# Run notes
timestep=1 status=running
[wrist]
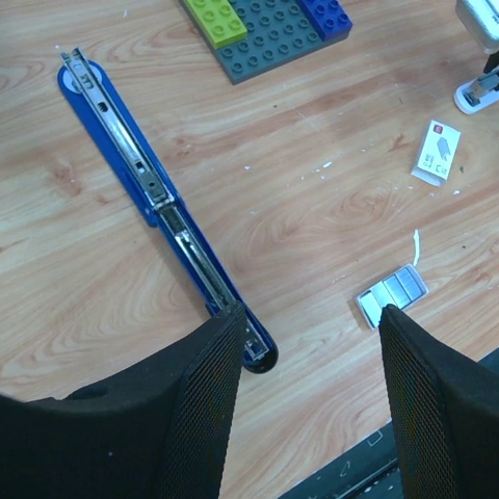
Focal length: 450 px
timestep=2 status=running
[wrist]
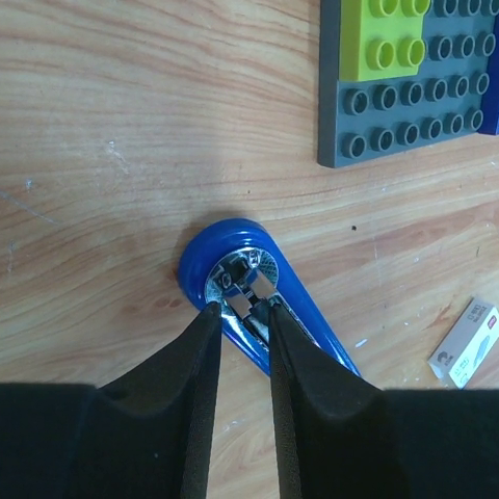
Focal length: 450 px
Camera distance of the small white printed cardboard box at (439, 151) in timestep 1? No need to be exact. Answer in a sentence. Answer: It's roughly 41 centimetres from the lens.
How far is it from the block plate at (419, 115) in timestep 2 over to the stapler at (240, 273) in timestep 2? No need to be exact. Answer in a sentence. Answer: It's about 11 centimetres.
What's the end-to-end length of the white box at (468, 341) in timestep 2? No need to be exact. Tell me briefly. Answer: Maybe 6 centimetres.
